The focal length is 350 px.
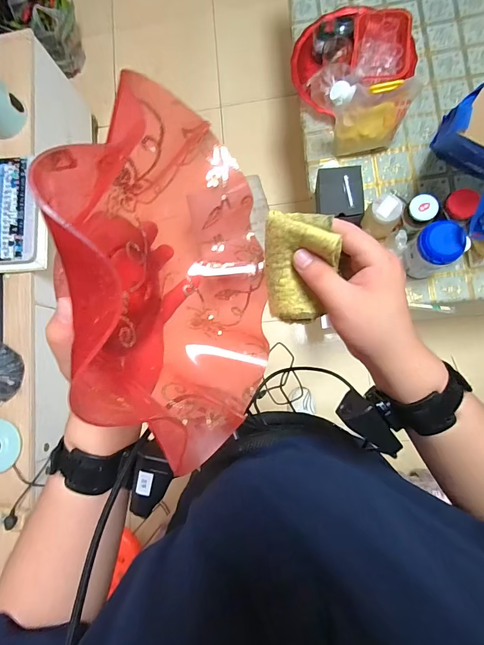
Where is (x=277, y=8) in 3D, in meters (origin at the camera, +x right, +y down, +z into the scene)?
(0.173, -1.538, 1.694)

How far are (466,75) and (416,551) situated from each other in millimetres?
1415

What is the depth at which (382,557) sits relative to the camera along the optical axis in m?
0.24

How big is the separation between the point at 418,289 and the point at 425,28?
34.40 inches

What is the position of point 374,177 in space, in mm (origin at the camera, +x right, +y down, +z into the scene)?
(407, -446, 1064)

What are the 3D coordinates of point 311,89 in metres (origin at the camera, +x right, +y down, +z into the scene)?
(0.218, -0.729, 1.083)

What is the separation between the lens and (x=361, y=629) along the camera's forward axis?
0.19m

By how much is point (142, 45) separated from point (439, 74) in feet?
4.88

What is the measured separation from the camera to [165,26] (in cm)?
181.6

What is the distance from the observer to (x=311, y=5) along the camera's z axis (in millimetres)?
1191

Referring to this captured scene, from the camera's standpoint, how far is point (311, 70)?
1.11 metres

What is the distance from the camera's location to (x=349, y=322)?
271 millimetres

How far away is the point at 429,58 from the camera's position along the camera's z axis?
111.9 cm

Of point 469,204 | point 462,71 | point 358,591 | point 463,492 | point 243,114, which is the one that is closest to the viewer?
point 358,591

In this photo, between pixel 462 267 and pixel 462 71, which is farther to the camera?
pixel 462 71

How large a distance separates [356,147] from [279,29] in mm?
1112

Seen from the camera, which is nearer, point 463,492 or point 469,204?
point 463,492

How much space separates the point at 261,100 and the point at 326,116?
2.404ft

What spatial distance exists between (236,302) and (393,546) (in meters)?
0.24

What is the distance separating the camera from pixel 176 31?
179.5 centimetres

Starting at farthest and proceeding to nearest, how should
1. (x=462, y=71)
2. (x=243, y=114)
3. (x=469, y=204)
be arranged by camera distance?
(x=243, y=114)
(x=462, y=71)
(x=469, y=204)

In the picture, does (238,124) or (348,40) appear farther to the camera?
(238,124)

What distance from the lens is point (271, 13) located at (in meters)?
1.69
